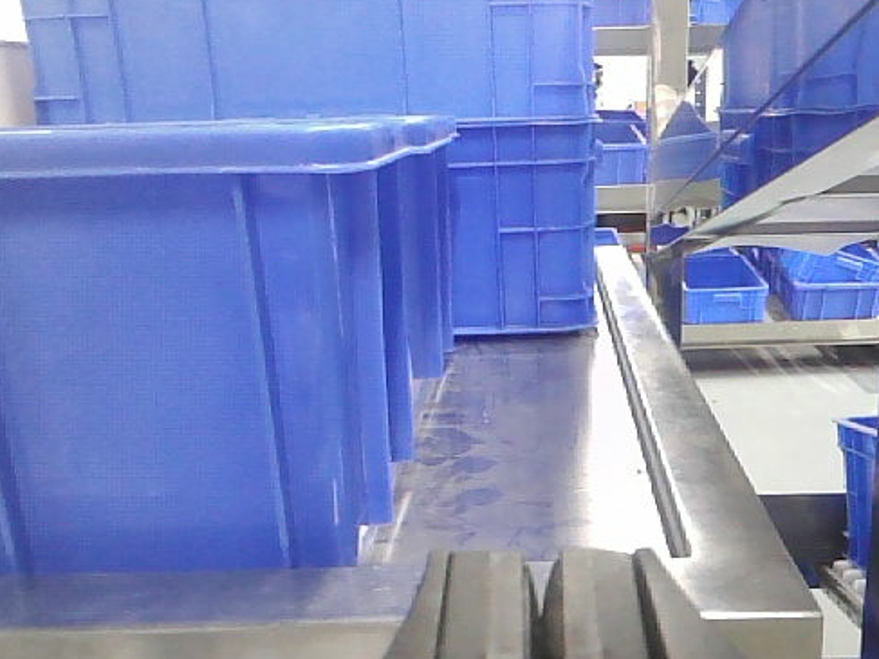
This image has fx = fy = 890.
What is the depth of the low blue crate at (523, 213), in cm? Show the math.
Actual span ≈ 16.1 cm
Edge pixels: (521, 121), (526, 330)
Apparent span = sqrt((526 - 521)^2 + (330 - 121)^2) = 209 px
Distance = focal length * actual span / apparent span = 890 * 16.1 / 209 = 68.6 cm
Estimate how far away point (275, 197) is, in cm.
30.4
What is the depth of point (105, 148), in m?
0.292
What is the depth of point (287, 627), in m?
0.297
